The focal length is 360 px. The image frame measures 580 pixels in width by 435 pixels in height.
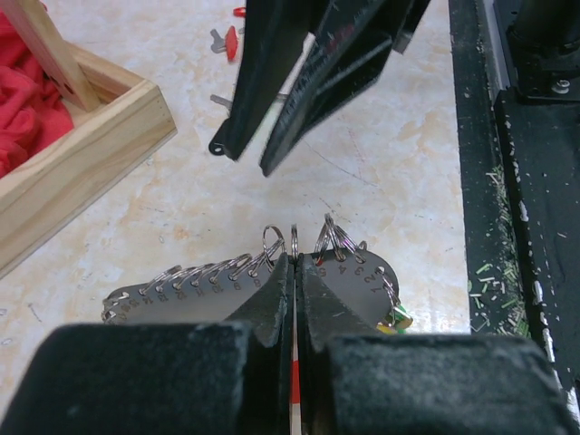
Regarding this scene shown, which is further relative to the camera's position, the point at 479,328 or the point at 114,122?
the point at 114,122

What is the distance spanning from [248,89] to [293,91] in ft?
0.056

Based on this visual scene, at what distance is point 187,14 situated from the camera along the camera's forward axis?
0.462 m

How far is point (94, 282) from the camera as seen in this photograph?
250 mm

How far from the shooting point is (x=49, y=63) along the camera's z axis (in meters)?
0.318

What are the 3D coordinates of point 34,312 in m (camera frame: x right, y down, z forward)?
(-0.178, 0.064, 0.239)

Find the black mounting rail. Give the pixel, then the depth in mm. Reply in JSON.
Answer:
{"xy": [535, 181], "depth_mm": 272}

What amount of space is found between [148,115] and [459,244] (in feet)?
0.871

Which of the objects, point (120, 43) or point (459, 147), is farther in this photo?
point (120, 43)

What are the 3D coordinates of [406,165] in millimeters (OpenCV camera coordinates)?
(93, -44, 293)

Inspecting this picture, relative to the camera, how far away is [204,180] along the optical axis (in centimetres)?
29.7

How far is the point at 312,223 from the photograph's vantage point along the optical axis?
0.267 m

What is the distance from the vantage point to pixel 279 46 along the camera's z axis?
0.135 m

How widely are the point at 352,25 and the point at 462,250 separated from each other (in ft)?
0.602

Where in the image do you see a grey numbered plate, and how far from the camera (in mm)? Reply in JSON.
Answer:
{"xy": [173, 294], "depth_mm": 177}

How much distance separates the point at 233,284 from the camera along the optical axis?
172 mm

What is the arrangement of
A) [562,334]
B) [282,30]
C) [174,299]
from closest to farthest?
1. [282,30]
2. [174,299]
3. [562,334]

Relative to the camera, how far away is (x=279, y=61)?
141 millimetres

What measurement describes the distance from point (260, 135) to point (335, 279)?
199 millimetres
